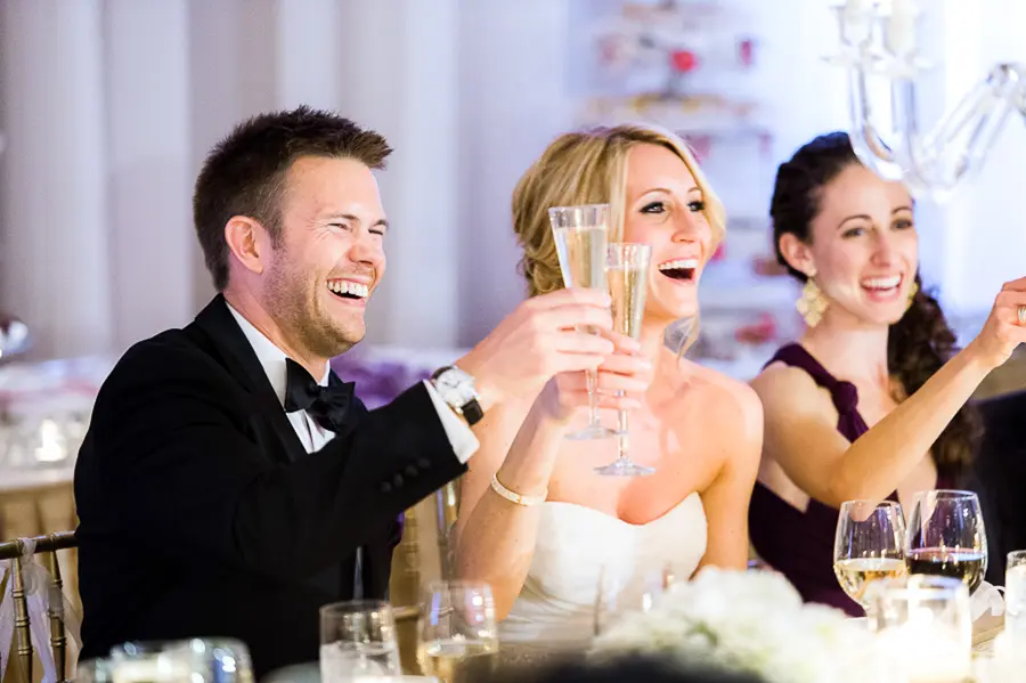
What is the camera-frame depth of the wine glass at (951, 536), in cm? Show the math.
Edges: (970, 491), (971, 594)
Real size across the view ~ 9.7 cm
Size in pixels = sqrt((971 - 970)**2 + (594 - 491)**2) = 103 px
Focal length ~ 3320 px
Depth = focal length * real size / size in pixels = 3320 * 9.7 / 103 = 312.7 cm
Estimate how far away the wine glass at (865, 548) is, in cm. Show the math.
Edges: (864, 500), (864, 608)
Real size across the view ~ 10.2 cm
Size in pixels = 608 - 500 = 108 px
Depth = focal length * real size / size in pixels = 3320 * 10.2 / 108 = 313.6 cm
